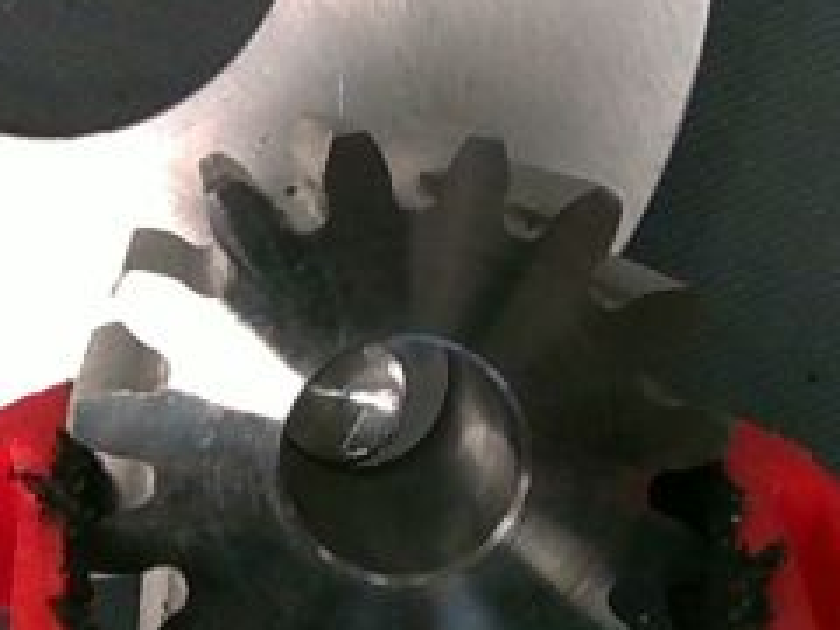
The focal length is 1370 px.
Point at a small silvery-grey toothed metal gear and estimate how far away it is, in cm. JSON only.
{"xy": [383, 432], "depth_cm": 8.6}
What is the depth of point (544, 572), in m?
0.083
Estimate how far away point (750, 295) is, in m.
0.143
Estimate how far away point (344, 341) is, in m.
0.083
